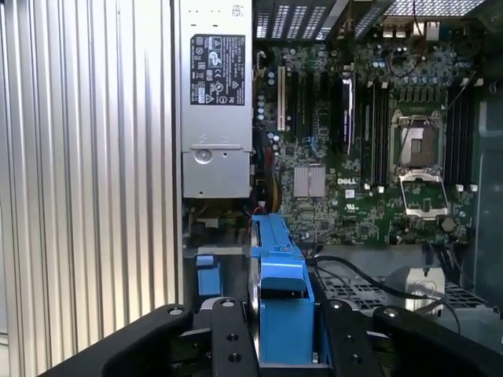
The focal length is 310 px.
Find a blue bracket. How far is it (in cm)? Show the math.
Position in the image: (287, 317)
Endpoints: (260, 291), (310, 287)
Apparent size = sqrt((310 - 260)**2 + (291 - 287)**2) = 50 px
True size ~ 2.0 cm
Distance from the camera = focal length * true size / apparent size = 310 * 2.0 / 50 = 12.4 cm
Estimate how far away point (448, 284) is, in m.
0.456
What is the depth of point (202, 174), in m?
0.290
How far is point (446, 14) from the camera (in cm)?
38.7
